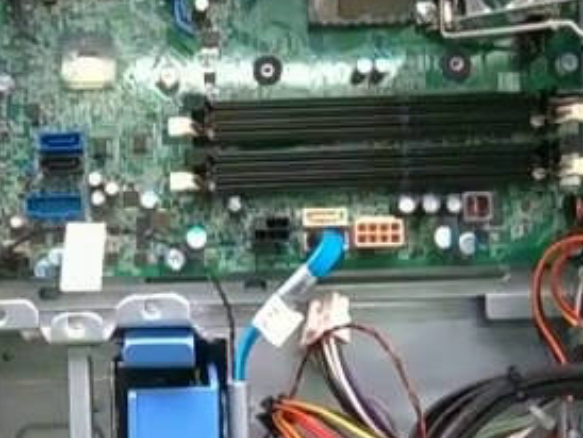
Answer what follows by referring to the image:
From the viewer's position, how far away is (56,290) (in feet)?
1.079

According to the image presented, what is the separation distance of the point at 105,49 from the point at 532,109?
0.168m

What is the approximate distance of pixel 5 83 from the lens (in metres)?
0.327

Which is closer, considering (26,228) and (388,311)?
(26,228)

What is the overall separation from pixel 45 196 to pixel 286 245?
0.315 feet

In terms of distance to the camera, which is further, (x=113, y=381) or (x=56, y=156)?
(x=56, y=156)

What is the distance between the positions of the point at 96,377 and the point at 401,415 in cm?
17.9

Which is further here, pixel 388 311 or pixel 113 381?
pixel 388 311

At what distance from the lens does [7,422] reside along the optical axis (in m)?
0.329

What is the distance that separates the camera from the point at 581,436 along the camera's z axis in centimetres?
30.1

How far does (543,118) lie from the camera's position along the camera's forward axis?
13.64 inches

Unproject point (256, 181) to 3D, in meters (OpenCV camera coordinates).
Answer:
(-0.014, -0.014, 0.333)

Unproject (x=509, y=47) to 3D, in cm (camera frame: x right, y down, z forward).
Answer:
(8.4, -6.6, 35.5)

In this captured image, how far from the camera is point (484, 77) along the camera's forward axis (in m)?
0.354

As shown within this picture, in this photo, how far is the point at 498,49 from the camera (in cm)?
35.5

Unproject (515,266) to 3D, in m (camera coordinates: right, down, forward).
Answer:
(0.088, 0.020, 0.349)

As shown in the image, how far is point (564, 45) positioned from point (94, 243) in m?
0.204

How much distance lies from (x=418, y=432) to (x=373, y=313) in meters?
0.058

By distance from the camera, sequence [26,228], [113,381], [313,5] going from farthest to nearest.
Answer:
[313,5] > [26,228] > [113,381]

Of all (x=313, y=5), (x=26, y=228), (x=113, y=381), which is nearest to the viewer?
(x=113, y=381)

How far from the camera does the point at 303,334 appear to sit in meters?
0.340

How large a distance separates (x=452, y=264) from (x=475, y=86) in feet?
0.233

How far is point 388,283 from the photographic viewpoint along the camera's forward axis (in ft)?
1.147
